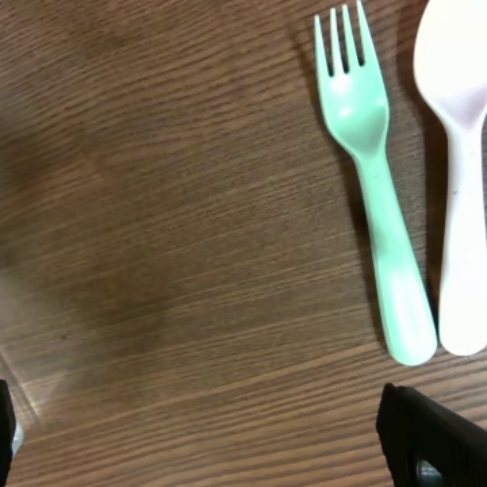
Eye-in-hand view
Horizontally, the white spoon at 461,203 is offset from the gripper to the right.
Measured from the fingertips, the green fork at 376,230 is 124 mm away.
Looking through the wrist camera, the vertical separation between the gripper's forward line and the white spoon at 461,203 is 11 mm up.
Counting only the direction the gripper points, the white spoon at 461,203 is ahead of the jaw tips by 98 mm.
